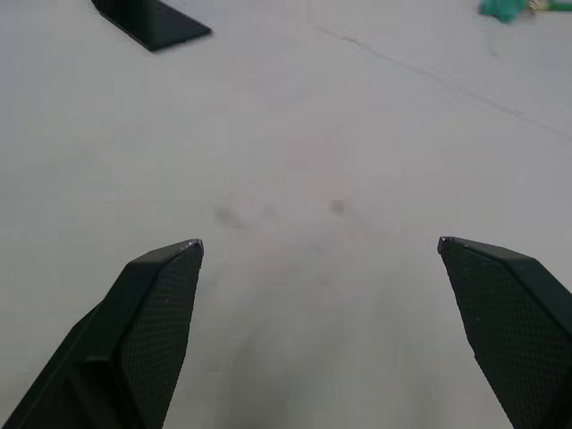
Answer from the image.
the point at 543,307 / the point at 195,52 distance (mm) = 291
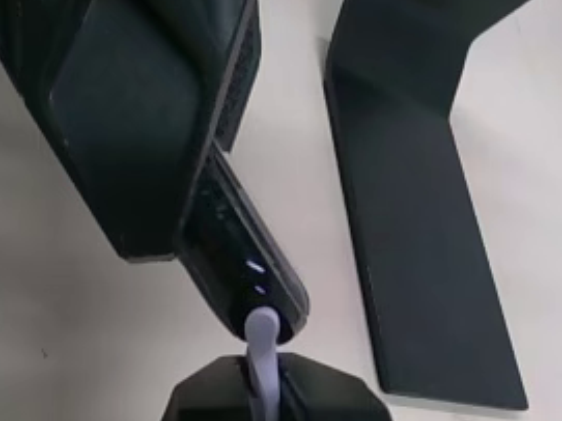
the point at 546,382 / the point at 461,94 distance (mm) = 102
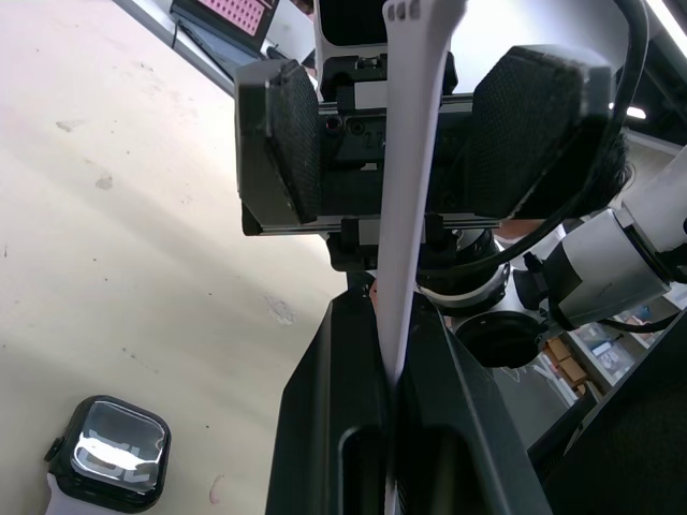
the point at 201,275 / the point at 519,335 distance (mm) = 211
